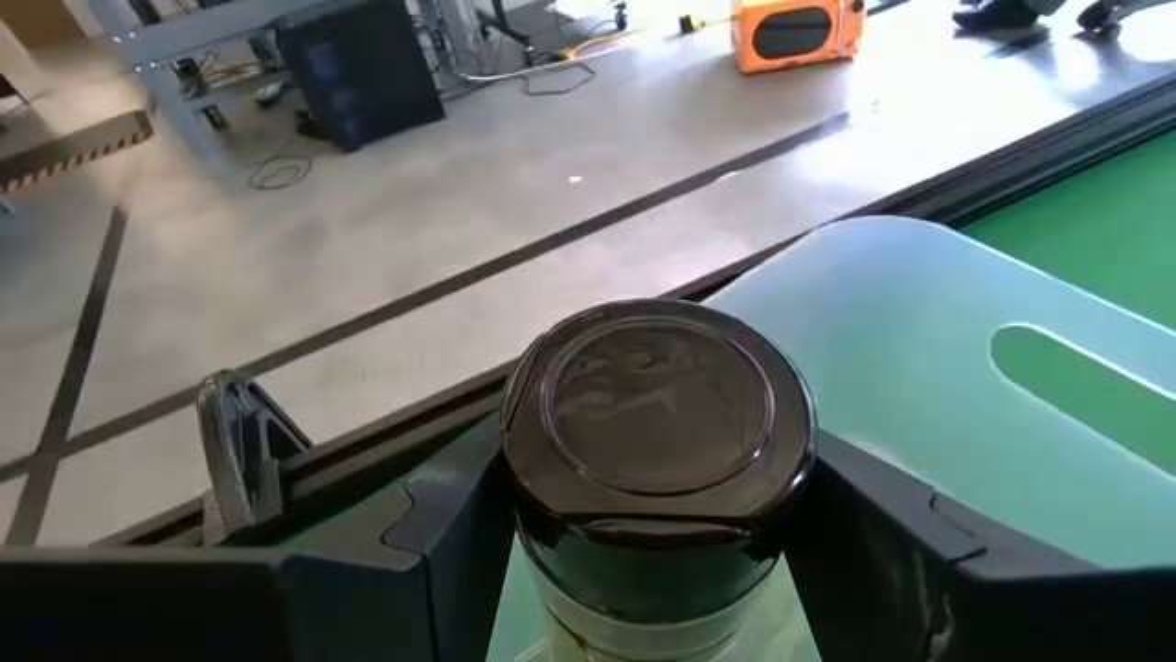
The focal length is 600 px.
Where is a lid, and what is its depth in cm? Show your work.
Position in the image: (658, 410)
Edges: (503, 427), (810, 413)
Size in pixels = √((810 - 503)² + (427 - 413)²) = 307 px
Actual size ≈ 4.4 cm
Distance from the camera = focal length · actual size / size in pixels = 600 · 4.4 / 307 = 8.6 cm
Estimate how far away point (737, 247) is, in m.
1.543
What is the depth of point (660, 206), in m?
1.723
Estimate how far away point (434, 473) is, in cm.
7.8
